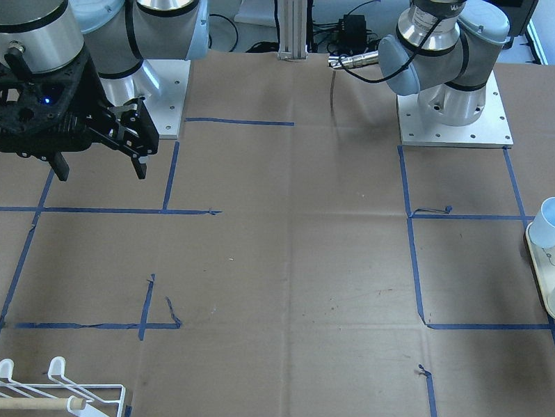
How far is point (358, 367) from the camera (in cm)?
82.5
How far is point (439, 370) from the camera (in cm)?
82.9
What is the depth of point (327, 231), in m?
0.953
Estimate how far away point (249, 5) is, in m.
2.342
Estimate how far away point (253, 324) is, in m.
0.849
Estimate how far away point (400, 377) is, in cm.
81.8
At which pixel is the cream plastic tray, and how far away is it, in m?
(551, 264), 0.943 m
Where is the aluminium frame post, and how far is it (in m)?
(293, 13), 1.091 m
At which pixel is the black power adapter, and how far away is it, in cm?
(355, 33), 226.9 cm
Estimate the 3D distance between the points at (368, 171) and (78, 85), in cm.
66.2
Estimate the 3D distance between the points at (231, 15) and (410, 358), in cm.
207.6
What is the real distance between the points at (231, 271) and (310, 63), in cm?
57.7
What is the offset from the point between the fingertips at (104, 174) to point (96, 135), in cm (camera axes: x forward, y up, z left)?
-7.8, 2.9, -2.7
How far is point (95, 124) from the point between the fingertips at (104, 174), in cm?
9.2
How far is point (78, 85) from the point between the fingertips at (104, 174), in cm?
15.5
